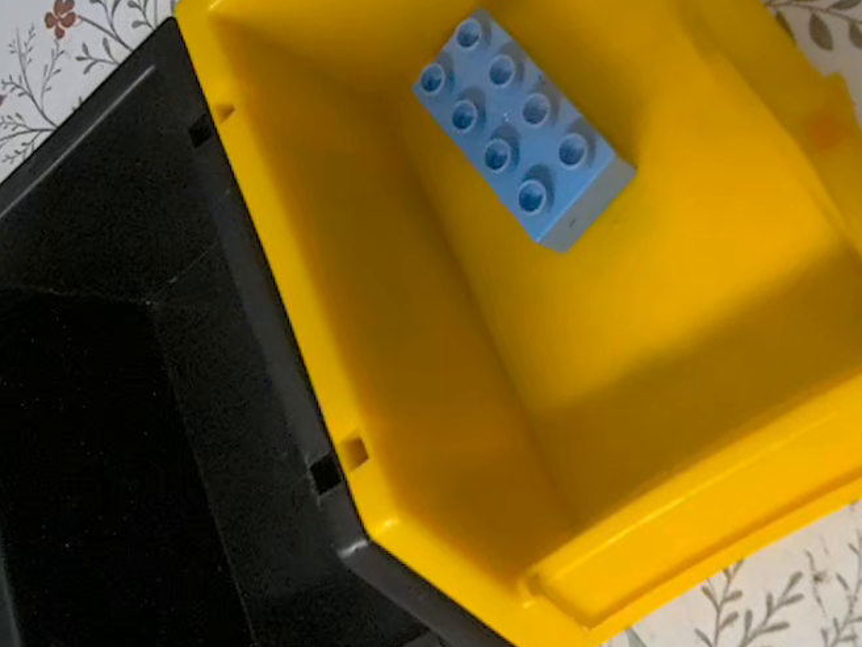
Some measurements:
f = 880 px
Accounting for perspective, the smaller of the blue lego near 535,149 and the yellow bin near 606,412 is the blue lego.
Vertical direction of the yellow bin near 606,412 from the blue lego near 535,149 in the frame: down
